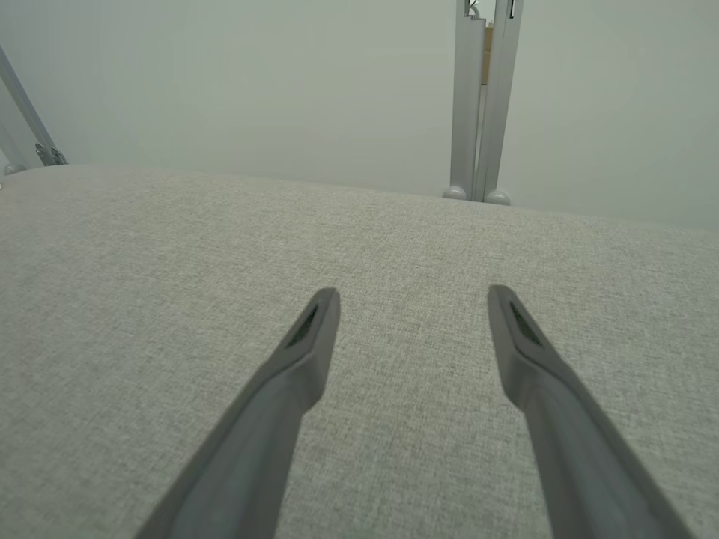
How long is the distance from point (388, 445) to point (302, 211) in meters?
0.198

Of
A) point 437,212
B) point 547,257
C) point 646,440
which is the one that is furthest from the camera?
point 437,212

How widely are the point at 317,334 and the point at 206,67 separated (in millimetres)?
701

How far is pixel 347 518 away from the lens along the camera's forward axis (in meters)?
0.116

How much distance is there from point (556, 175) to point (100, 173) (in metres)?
0.566

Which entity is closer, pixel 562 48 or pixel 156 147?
pixel 562 48

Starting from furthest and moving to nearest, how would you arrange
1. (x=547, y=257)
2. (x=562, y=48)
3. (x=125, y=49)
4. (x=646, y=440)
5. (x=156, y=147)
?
(x=156, y=147) → (x=125, y=49) → (x=562, y=48) → (x=547, y=257) → (x=646, y=440)

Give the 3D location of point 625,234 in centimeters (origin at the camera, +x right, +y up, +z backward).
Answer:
(18.1, 2.4, -23.2)

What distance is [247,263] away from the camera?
230 millimetres

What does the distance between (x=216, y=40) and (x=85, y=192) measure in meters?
0.385

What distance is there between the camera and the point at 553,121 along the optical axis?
46.9 centimetres

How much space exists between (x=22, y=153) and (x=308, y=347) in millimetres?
1113

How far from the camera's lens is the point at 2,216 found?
333 millimetres

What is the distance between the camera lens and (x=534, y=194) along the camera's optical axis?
1.764 feet

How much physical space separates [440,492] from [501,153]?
1.669ft

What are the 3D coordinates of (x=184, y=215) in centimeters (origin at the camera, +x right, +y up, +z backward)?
(-13.2, 4.1, -29.4)

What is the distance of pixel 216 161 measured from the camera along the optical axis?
76.2 centimetres

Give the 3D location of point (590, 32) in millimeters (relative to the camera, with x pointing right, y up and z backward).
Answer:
(270, 279, -398)

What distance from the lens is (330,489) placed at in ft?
0.403

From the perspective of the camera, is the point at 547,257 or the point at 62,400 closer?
the point at 62,400

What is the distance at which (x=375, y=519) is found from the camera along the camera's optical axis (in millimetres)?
114

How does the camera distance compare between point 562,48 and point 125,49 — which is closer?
point 562,48

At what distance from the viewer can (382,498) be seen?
11.8cm
